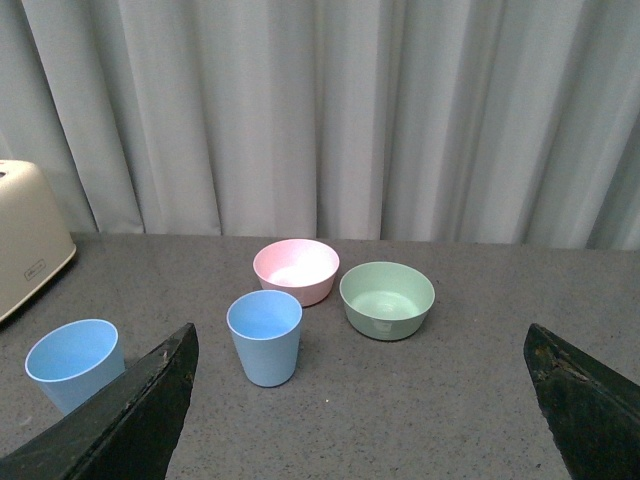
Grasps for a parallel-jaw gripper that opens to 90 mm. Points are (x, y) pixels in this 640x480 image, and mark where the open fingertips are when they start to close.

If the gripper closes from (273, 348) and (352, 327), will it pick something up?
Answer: No

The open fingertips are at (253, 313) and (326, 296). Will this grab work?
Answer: No

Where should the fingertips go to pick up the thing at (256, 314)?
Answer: [[223, 339], [309, 329]]

